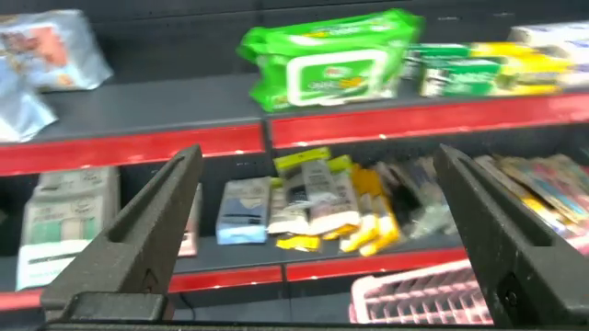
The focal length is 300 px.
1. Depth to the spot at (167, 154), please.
41.6 centimetres
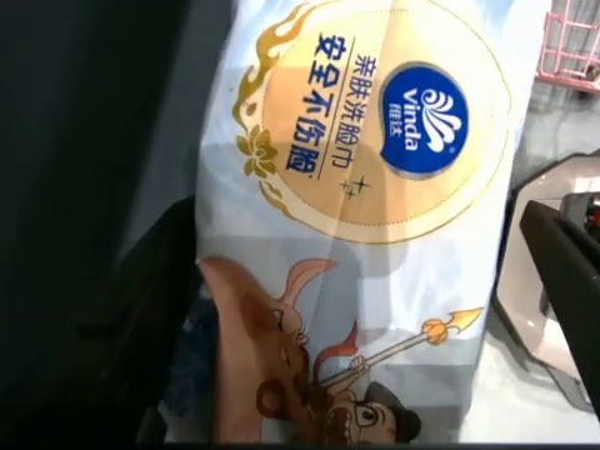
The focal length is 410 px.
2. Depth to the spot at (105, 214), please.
23.4 centimetres
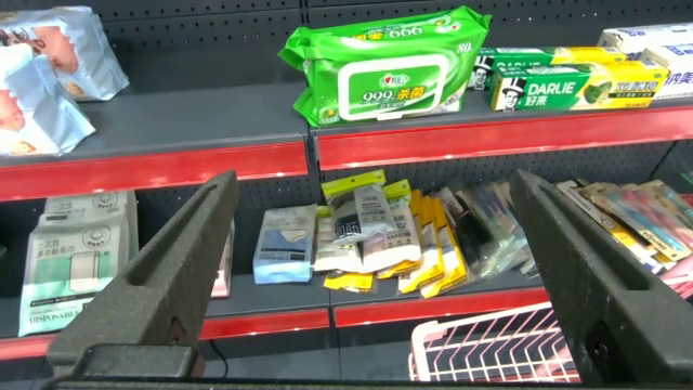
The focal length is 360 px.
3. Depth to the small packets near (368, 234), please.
71.3 centimetres
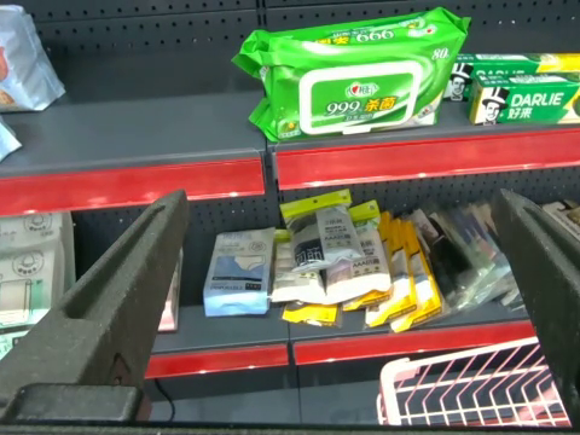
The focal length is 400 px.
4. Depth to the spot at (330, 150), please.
40.1 centimetres
